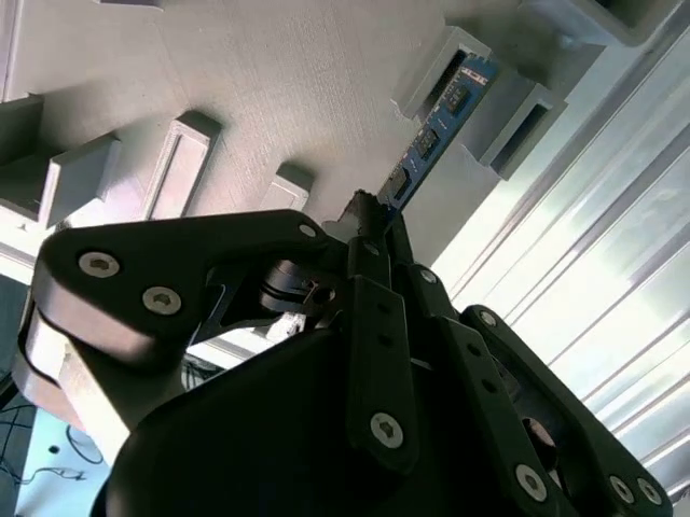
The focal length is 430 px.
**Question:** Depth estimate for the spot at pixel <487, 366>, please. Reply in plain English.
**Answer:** 9.3 cm.

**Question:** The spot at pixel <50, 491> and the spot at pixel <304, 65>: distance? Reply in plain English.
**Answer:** roughly 203.2 cm

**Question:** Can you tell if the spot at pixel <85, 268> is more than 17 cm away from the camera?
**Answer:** no

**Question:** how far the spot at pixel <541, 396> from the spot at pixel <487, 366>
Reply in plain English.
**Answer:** I get 2.3 cm.

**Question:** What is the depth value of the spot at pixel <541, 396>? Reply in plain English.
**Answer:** 10.4 cm.

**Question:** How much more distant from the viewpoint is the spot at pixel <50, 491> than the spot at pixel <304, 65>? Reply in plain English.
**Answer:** Roughly 141.7 cm.

